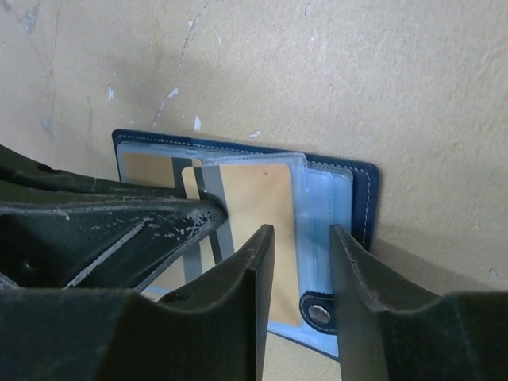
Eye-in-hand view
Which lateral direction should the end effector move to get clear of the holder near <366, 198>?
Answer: left
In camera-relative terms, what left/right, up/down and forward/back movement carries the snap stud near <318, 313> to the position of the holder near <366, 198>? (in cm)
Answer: 1.9 cm to the right, 5.7 cm up, 2.5 cm back
